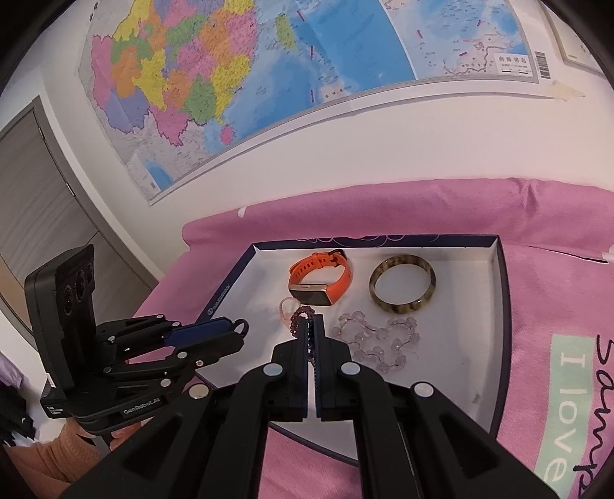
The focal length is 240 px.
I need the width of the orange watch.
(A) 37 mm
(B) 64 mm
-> (B)
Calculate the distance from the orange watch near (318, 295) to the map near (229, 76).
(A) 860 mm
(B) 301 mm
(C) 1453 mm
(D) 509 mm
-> (B)
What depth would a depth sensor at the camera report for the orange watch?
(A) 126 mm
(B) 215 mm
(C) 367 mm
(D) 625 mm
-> (B)
